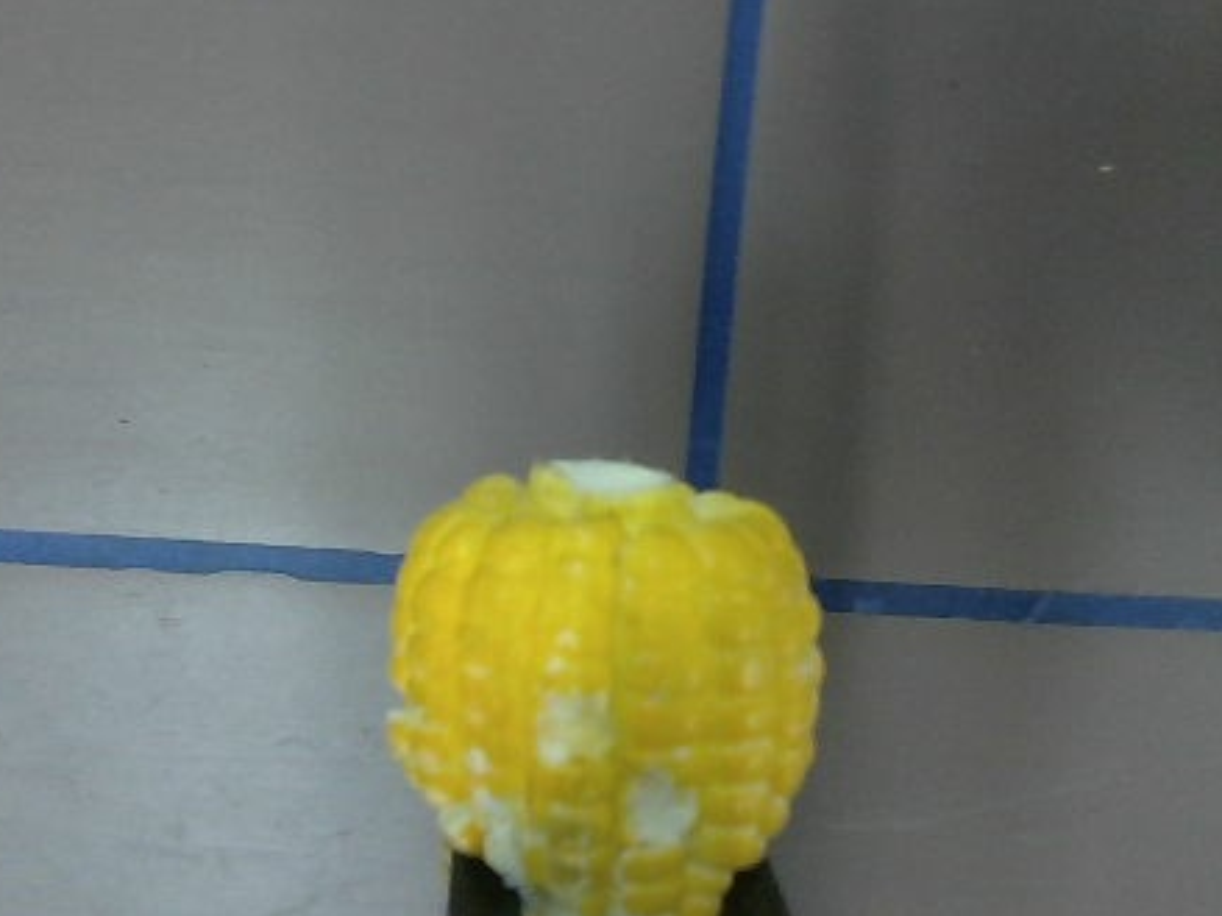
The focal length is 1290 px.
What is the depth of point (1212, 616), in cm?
39.1
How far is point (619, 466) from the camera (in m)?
0.15
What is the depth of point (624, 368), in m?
0.38
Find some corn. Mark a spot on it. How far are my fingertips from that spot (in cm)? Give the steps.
Where the fingertips would meet: at (600, 902), depth: about 16.0 cm
Corn: at (608, 658), depth: about 12.5 cm
Ahead = object depth - fingertip depth = 12.5 - 16.0 = -3.5 cm
Right of the fingertips: about -0.2 cm
Down from the fingertips: about -3.6 cm
Distance = sqrt(ahead^2 + right^2 + down^2) = sqrt((-3.5)^2 + (-0.2)^2 + (-3.6)^2) = 5.0 cm
